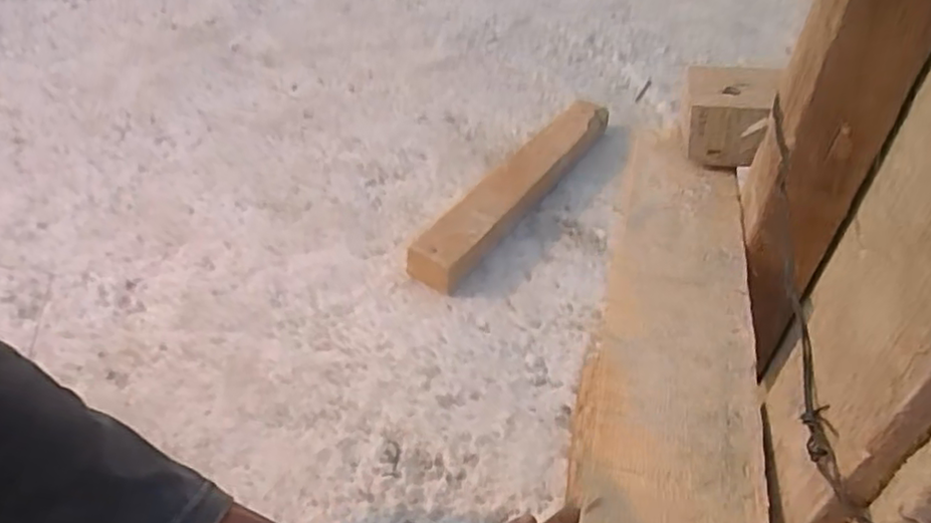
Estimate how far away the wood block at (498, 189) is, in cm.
75.4
